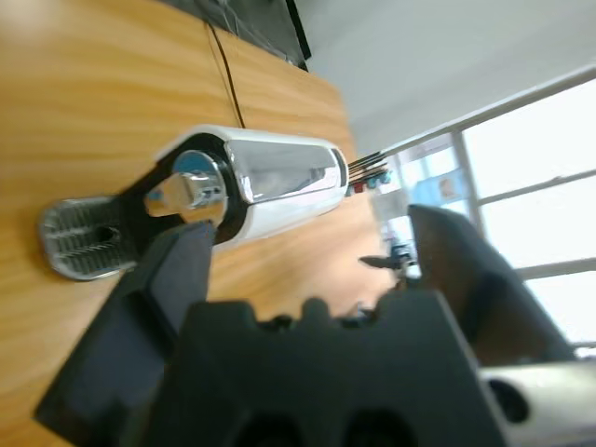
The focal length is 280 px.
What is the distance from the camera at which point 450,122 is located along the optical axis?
171.5cm

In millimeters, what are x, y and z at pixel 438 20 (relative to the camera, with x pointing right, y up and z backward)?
(776, 1279, -1579)

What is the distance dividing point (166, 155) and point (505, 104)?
6.852 feet

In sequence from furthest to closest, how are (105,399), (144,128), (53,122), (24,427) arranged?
(144,128), (53,122), (24,427), (105,399)

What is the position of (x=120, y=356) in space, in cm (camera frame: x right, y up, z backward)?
(-4.4, -2.8, -6.6)

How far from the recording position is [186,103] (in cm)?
44.2

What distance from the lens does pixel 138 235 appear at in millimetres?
291

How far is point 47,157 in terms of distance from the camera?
0.28 m

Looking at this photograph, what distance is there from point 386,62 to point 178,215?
6.578ft

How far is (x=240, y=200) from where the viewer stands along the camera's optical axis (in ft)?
0.68

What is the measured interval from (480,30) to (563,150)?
844mm

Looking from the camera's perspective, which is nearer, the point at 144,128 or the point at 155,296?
the point at 155,296

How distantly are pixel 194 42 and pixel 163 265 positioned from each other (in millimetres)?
554

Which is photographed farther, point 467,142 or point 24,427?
point 467,142

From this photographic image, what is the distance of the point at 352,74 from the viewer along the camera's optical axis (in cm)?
189.5

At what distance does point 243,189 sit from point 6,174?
0.24 metres

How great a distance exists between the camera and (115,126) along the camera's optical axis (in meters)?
0.34

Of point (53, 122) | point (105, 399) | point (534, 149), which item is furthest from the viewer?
point (534, 149)

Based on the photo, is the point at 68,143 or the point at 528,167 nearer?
the point at 68,143

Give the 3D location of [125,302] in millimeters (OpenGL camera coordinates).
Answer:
(-46, -15, -70)

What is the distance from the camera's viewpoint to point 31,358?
0.24 meters

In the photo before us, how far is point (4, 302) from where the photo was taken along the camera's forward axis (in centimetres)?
23.3

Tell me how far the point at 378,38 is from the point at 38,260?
2.12 m
